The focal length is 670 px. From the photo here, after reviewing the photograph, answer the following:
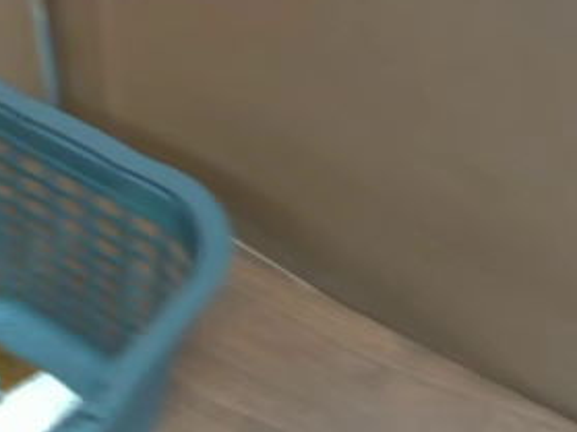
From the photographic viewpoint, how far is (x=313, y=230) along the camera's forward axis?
72.9 centimetres

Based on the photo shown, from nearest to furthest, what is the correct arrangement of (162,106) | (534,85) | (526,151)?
(534,85) < (526,151) < (162,106)

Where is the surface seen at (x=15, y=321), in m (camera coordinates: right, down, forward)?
(-0.263, 0.102, 0.640)

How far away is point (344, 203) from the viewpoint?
68.0 centimetres

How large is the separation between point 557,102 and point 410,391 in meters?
0.34

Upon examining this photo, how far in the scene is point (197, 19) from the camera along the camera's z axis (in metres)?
0.62

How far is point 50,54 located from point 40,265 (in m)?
0.29

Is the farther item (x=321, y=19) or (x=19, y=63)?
(x=19, y=63)

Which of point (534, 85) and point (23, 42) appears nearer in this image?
point (534, 85)

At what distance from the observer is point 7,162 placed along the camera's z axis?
0.53 meters

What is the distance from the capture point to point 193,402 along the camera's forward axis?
0.66 m

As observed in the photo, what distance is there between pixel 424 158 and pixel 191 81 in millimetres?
246

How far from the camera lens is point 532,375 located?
0.71m

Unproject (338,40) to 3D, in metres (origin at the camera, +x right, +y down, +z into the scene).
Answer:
(0.041, -0.145, 0.564)

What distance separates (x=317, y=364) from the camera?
0.71 meters

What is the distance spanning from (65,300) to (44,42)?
0.33 m

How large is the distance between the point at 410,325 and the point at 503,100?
313 millimetres

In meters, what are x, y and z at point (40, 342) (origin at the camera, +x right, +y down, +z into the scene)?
(-0.236, 0.120, 0.631)

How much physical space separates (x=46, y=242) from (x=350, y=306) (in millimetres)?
352

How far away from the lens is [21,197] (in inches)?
21.27

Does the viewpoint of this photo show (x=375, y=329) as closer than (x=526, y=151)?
No

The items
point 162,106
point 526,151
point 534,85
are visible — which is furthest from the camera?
point 162,106

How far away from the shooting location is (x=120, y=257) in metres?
0.52
